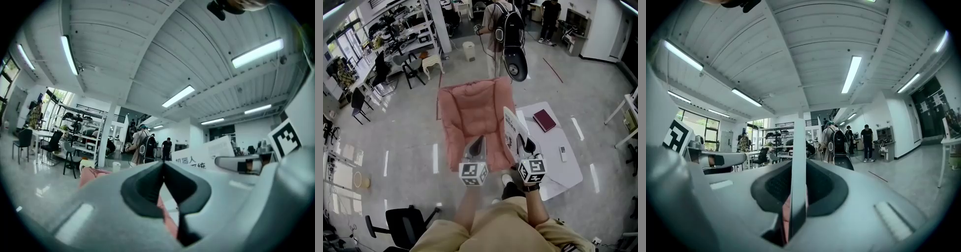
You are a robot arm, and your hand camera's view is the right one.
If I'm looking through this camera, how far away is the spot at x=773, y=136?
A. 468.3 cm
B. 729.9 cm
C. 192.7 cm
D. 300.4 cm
D.
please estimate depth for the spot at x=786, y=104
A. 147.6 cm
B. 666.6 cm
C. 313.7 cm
C.
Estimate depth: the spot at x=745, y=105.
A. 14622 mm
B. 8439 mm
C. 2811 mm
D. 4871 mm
C.
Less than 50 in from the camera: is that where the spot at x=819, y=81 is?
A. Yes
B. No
B.
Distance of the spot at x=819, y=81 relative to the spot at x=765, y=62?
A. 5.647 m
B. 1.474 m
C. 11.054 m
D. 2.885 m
B.
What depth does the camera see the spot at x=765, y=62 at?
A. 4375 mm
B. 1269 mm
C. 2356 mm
B.
